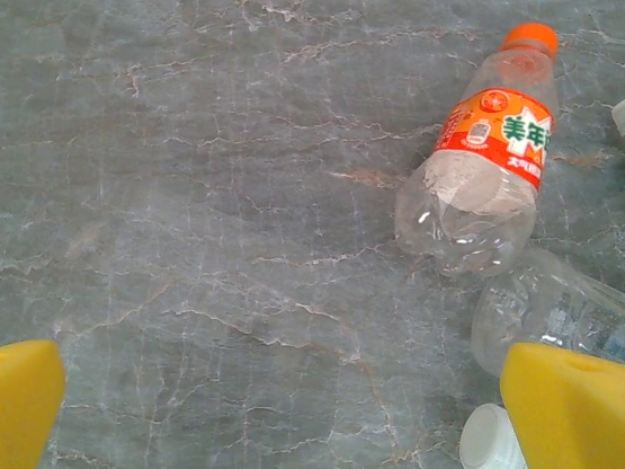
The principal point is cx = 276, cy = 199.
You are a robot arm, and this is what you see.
Suppose the camera sits at the origin with axes x right, y down, z forward. Where, in inches, is the orange-capped bottle?
(3.9, -0.5, 8.2)
